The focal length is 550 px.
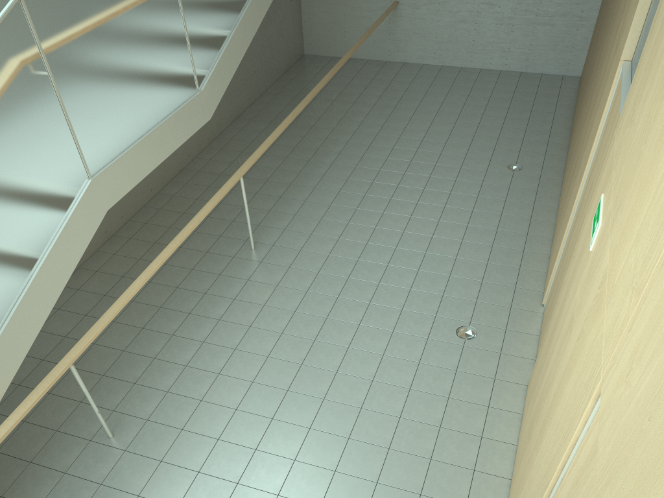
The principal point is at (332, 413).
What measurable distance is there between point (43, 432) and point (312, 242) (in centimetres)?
332

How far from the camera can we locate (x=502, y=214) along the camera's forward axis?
6233 mm

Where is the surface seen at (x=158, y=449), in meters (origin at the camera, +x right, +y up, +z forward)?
(-1.34, -0.28, 4.27)

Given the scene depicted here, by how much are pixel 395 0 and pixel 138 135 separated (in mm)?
7010

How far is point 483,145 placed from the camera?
7.32 meters

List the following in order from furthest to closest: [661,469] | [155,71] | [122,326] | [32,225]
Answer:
[122,326], [155,71], [32,225], [661,469]

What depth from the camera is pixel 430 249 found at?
5846mm

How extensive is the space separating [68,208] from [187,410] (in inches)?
66.7

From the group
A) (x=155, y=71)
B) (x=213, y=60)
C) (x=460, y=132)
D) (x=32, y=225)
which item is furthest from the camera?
(x=460, y=132)

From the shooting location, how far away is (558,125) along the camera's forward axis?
7.63 m

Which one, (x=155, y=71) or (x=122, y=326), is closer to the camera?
(x=155, y=71)

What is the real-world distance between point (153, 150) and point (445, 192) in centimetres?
367

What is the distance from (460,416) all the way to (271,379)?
161cm

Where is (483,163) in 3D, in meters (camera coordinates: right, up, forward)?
(1.93, 3.18, 7.01)

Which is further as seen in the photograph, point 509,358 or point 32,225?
point 509,358

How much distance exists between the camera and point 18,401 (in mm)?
4653

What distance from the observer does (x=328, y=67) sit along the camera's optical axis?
9388mm

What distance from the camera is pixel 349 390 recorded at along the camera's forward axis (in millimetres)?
4592

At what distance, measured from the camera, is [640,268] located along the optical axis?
5.44 ft

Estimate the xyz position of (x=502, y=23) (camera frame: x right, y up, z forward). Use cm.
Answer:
(265, 605, 853)

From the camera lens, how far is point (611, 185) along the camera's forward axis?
265 cm

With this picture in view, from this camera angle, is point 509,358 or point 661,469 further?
point 509,358

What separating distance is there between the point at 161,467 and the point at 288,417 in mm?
1051
